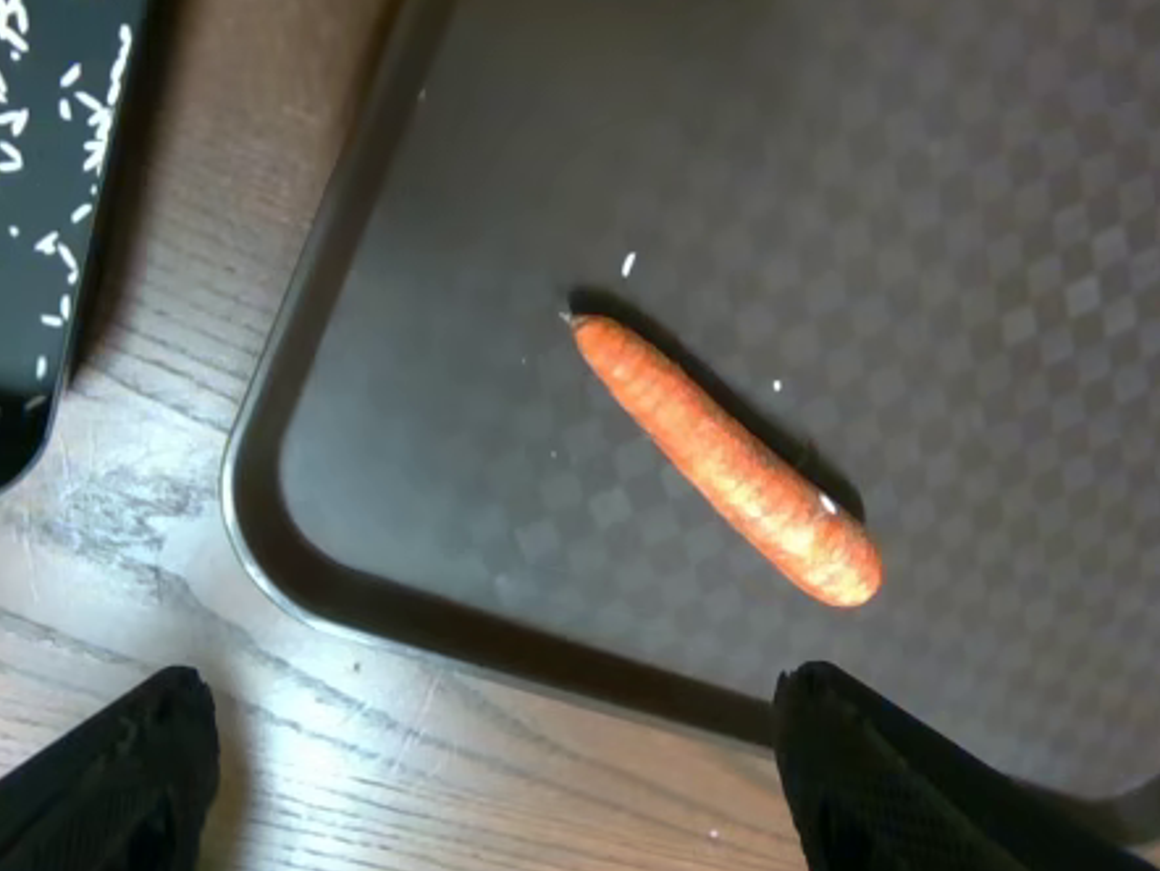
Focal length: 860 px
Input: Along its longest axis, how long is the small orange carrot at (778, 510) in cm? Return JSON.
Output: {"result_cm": 12.4}
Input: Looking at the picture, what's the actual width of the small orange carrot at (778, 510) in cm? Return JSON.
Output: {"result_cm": 2.2}
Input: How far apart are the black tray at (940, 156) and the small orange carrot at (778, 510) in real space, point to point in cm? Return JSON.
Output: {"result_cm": 12.0}
